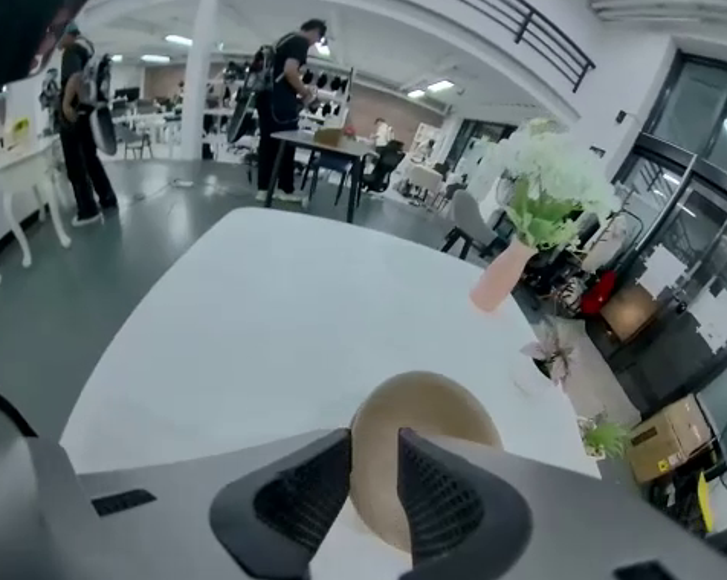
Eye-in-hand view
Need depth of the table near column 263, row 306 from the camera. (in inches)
11.6
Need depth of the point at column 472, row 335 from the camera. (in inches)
14.2
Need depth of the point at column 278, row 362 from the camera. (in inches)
9.7
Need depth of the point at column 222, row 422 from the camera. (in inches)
7.3
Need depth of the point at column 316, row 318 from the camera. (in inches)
11.9
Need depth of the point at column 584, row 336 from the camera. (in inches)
102.1
